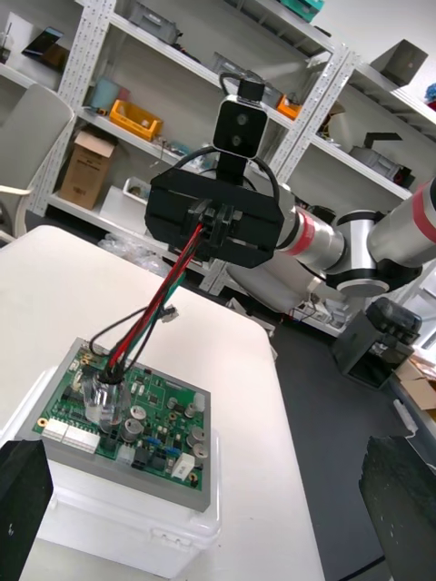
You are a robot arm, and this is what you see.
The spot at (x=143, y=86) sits 275 centimeters from the camera.
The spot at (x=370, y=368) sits 308 centimeters from the camera.
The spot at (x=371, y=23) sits 257 centimeters from the camera.
